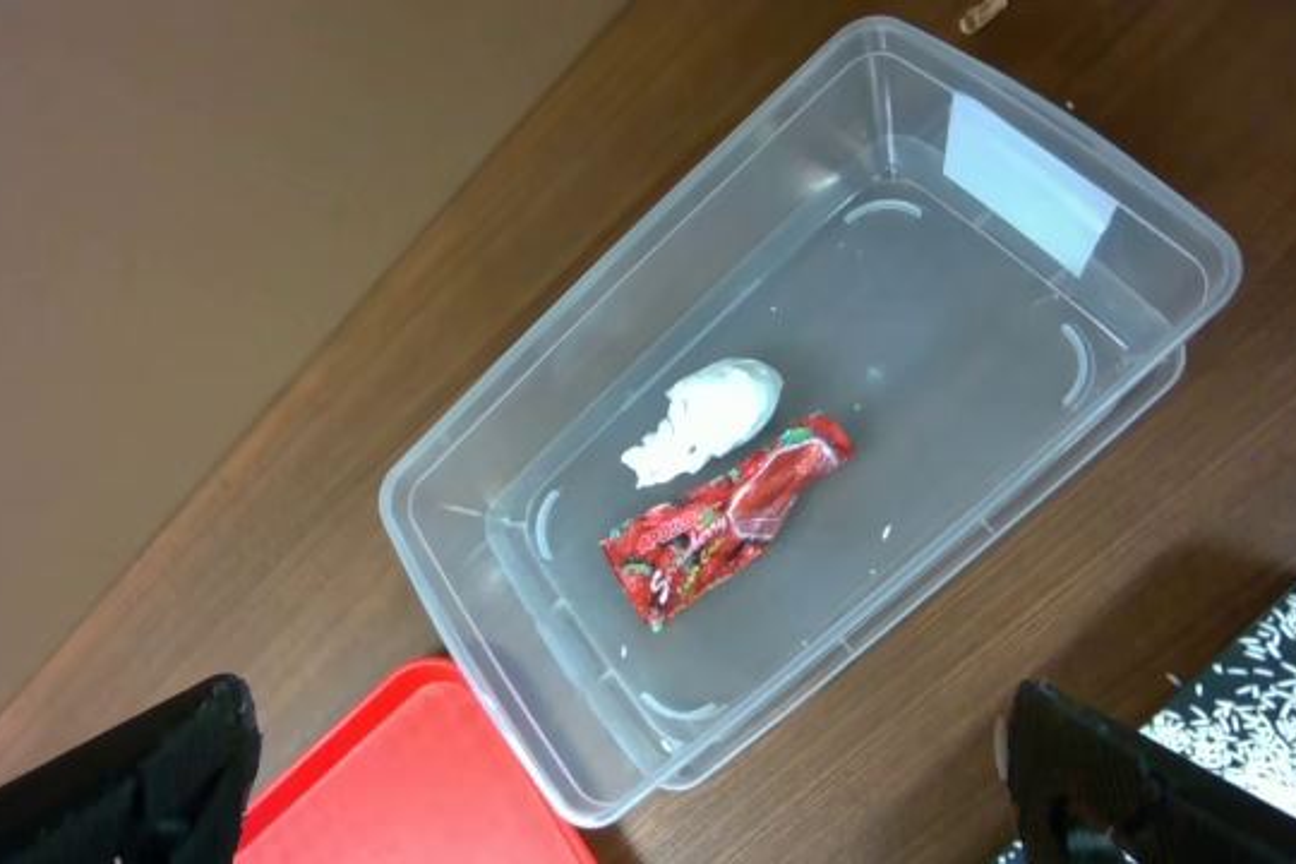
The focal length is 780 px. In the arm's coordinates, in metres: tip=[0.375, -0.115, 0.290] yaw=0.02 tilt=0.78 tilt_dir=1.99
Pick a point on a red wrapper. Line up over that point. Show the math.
Red wrapper: at (697, 538)
Going straight down, the gripper lands at: (860, 667)
Gap right in the picture ≈ -0.075 m
Gap up in the picture ≈ 0.062 m
Picture right, in the arm's axes = (cos(yaw), sin(yaw)) = (cos(0.02), sin(0.02)) = (1.000, 0.020)
Picture up, in the arm's axes = (-sin(yaw), cos(yaw)) = (-0.020, 1.000)
Move = gap right · picture right + gap up · picture up = -0.075 · (1.000, 0.020) + 0.062 · (-0.020, 1.000) = (-0.076, 0.060) m
New position = tip + move = (0.375, -0.115) + (-0.076, 0.060) = (0.299, -0.055) m
Distance to move = √((-0.076)² + 0.060²) = 0.097 m
Lined up before the move (within 0.02 m)? 0.097 ≥ 0.02, so no
